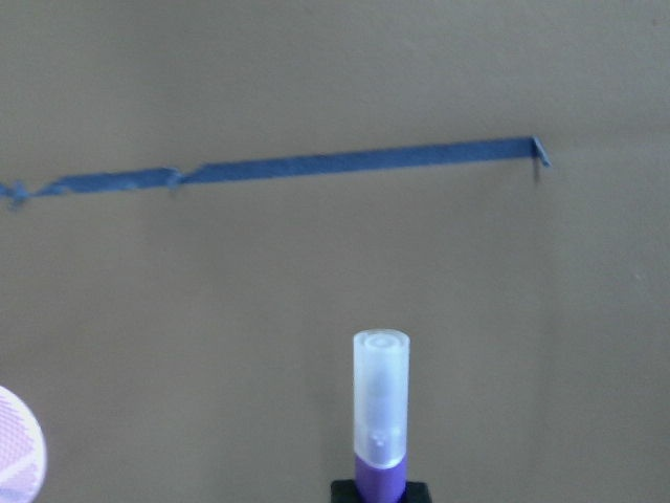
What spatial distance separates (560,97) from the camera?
0.23 metres

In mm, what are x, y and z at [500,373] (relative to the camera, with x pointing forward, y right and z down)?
(241, 82, 61)

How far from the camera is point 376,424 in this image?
13.7 cm

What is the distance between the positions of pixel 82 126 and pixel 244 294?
127 millimetres

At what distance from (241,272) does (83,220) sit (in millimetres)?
93

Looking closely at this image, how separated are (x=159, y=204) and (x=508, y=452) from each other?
0.22 m

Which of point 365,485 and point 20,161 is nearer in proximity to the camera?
point 365,485

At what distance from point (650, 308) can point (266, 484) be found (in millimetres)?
213

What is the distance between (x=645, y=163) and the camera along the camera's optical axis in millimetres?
230

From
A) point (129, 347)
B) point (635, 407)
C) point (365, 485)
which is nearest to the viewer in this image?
point (365, 485)

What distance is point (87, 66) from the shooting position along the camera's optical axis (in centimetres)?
25.9

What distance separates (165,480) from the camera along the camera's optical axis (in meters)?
0.26

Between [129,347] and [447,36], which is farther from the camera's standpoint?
[129,347]

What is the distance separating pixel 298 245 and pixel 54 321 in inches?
5.66

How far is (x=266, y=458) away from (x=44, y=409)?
0.13 m

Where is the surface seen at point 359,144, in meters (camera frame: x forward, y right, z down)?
(0.245, 0.012, -0.053)

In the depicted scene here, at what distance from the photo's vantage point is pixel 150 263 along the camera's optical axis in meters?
0.26

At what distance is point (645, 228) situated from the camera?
231 millimetres

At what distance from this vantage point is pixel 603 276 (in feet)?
0.77

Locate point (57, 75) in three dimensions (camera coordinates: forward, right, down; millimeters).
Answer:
(262, -151, -94)

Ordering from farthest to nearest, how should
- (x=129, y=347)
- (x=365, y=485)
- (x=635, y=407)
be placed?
(x=129, y=347) > (x=635, y=407) > (x=365, y=485)

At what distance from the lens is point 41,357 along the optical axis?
0.27 metres

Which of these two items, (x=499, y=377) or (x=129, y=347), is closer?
(x=499, y=377)
